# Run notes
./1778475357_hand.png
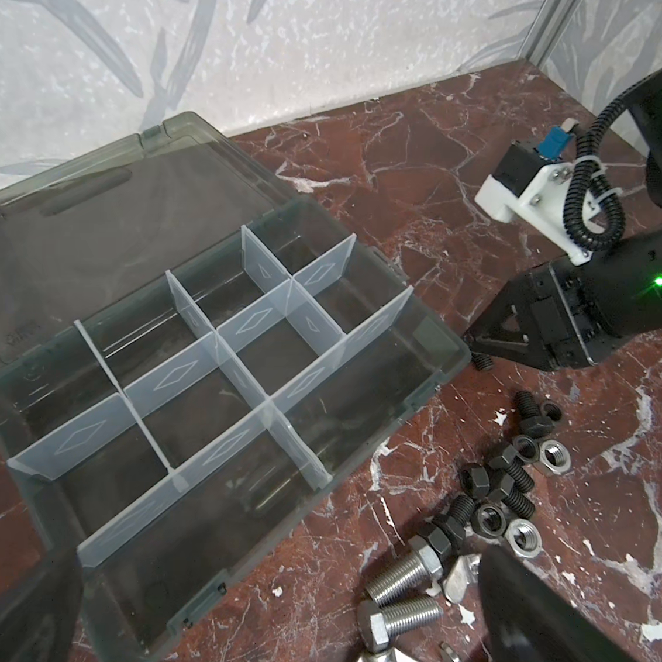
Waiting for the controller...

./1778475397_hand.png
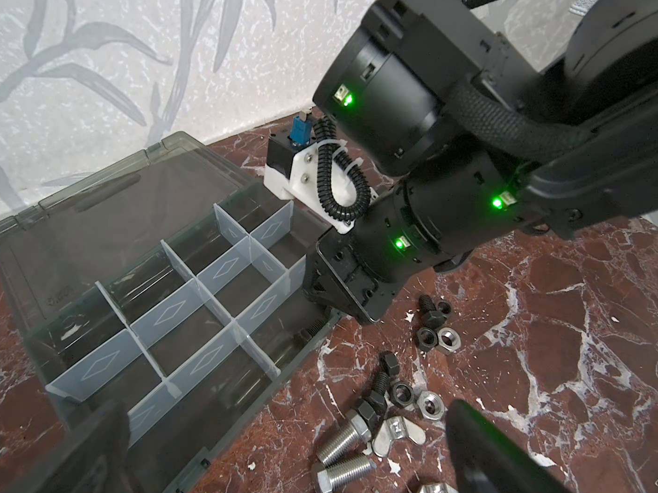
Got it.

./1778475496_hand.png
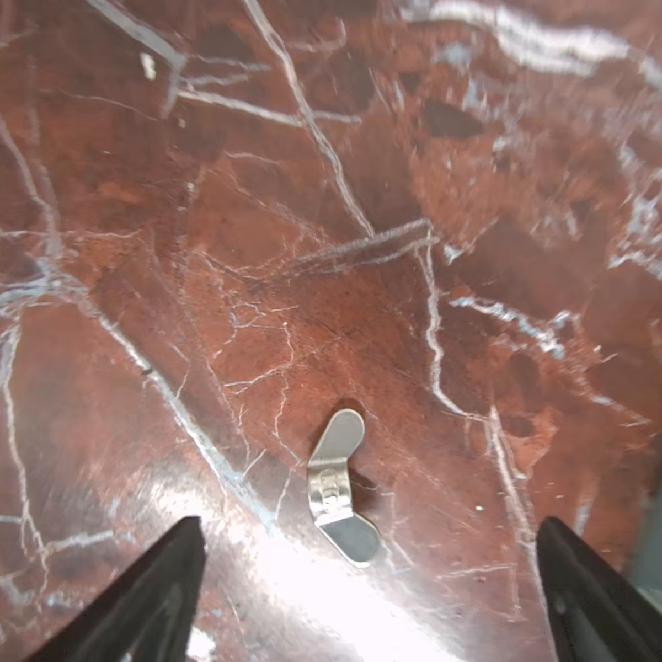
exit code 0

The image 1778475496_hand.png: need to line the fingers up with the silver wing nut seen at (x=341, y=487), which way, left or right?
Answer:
left
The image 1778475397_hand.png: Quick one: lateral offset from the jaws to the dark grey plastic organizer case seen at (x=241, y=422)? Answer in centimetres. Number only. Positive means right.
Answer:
-3.8
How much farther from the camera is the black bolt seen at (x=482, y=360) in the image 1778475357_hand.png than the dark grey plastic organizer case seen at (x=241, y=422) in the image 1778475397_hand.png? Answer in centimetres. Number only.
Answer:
9.2
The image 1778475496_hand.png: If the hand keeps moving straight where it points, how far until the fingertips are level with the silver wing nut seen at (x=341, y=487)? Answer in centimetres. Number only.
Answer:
4.3
